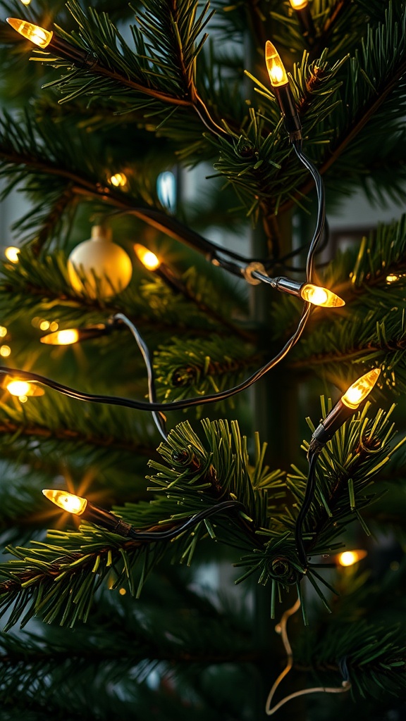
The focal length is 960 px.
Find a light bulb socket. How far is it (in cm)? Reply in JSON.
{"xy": [288, 111], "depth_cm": 44.3}
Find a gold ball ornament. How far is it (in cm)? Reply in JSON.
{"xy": [99, 265], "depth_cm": 67.3}
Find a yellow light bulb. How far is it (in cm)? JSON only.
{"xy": [274, 66], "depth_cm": 43.5}
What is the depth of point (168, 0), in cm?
44.8
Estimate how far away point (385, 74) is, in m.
0.48
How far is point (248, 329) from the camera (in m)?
0.68
